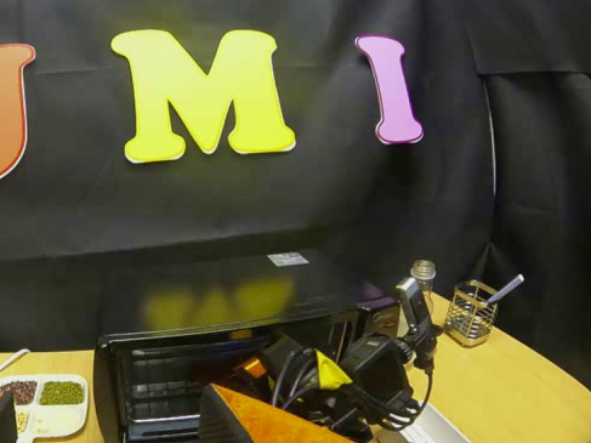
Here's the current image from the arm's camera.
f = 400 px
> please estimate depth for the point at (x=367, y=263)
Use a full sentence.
The point at (x=367, y=263) has a depth from the camera of 35.7 in.
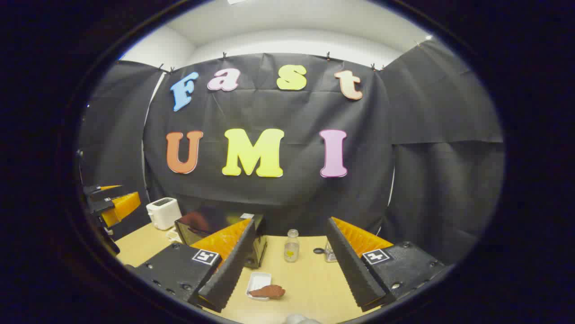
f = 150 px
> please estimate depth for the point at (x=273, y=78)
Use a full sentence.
The point at (x=273, y=78) has a depth from the camera of 31.7 in.
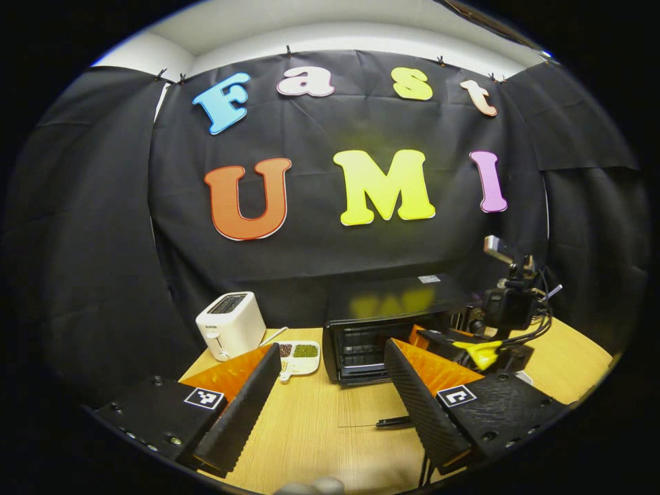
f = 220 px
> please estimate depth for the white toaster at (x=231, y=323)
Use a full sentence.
The white toaster at (x=231, y=323) has a depth from the camera of 17.7 in.
